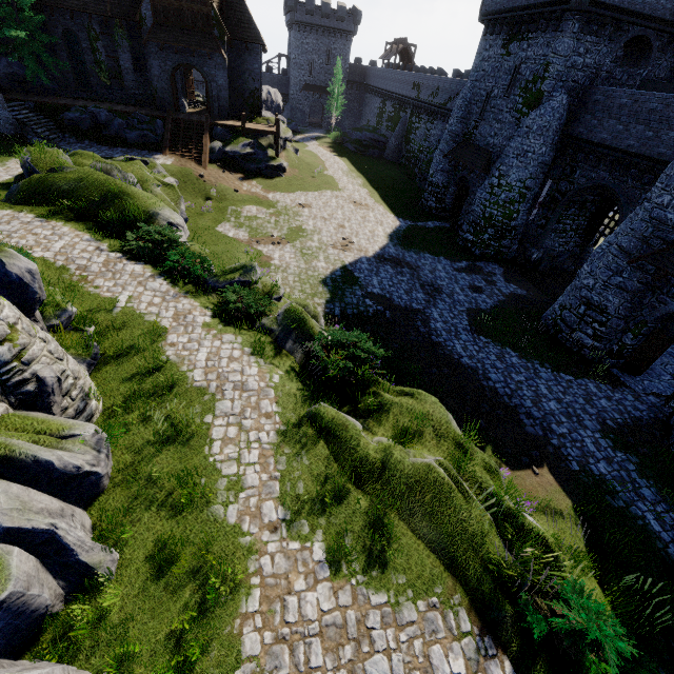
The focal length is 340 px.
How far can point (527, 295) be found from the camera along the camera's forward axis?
2200 centimetres

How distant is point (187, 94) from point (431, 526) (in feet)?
156

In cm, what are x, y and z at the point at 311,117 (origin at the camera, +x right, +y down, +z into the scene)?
(-530, -4512, 6925)

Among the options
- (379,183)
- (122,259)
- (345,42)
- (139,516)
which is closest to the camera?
(139,516)

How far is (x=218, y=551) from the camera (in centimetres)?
638

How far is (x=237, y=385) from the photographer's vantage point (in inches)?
373

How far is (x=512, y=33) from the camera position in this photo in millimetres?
22703

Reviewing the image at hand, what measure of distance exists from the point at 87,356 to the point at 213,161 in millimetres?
25045

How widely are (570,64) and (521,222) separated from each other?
29.9ft

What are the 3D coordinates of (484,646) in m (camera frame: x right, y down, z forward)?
(2.67, 5.57, 6.08)

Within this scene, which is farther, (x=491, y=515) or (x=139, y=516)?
(x=491, y=515)

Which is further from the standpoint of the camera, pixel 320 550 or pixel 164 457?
pixel 164 457

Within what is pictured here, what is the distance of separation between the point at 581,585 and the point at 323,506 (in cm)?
508

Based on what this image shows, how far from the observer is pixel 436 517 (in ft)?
23.8

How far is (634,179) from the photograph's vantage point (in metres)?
18.5

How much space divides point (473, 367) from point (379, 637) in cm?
1160

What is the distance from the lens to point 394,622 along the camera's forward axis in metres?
6.01

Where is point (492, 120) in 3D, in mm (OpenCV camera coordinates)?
(11516, -16045, 24984)

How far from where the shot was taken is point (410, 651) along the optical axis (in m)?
5.79

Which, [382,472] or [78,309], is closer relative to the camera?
[382,472]

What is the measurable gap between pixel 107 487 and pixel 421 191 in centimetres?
3882

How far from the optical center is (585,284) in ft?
55.3

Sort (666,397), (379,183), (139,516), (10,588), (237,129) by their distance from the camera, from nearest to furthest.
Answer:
(10,588) < (139,516) < (666,397) < (237,129) < (379,183)
